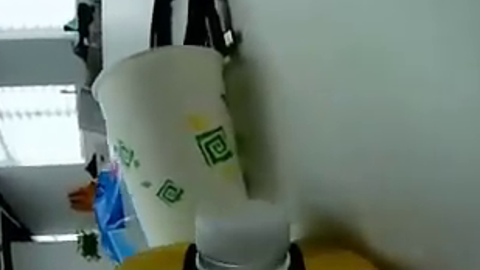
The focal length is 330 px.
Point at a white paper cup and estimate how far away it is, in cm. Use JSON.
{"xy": [171, 135], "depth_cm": 13.7}
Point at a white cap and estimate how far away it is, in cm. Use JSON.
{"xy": [244, 239], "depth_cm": 10.4}
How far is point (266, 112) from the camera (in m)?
0.159
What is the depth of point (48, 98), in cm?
306.6
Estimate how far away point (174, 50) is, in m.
0.145
